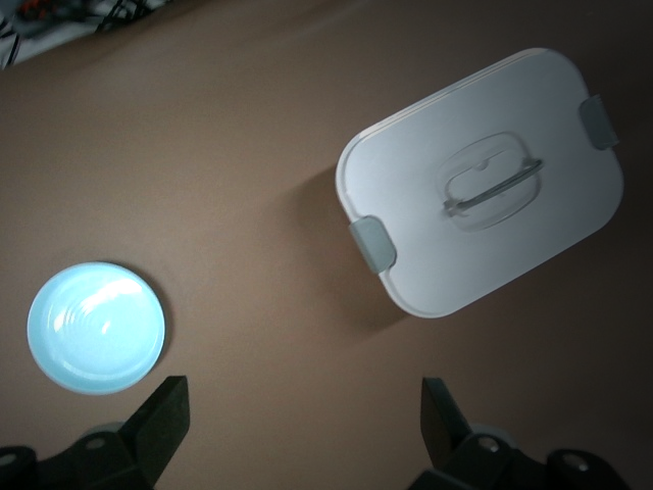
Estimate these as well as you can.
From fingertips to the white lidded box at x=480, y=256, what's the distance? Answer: 36.7 centimeters
